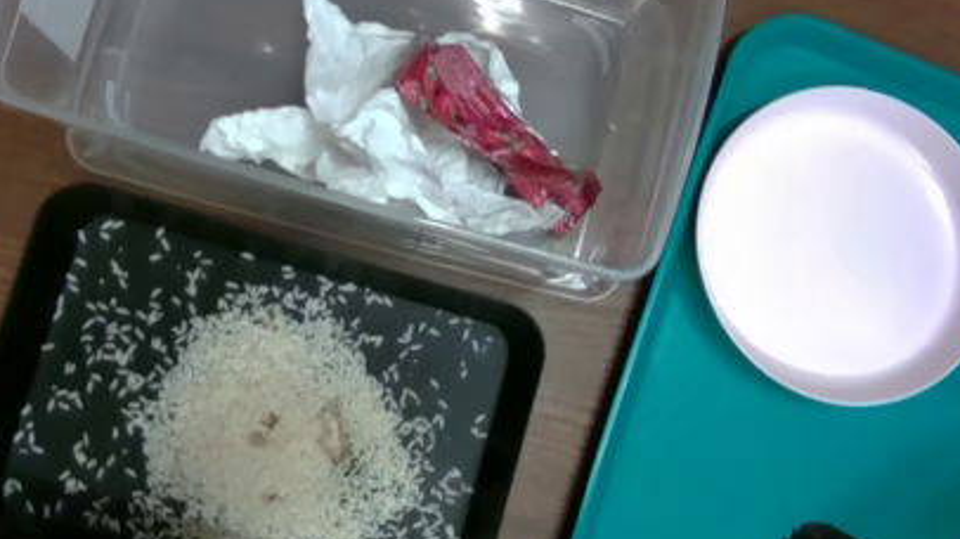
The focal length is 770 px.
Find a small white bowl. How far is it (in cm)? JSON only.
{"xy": [847, 218], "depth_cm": 46.5}
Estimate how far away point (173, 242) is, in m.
0.43
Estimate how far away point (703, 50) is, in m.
0.36
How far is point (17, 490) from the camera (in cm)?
40.8
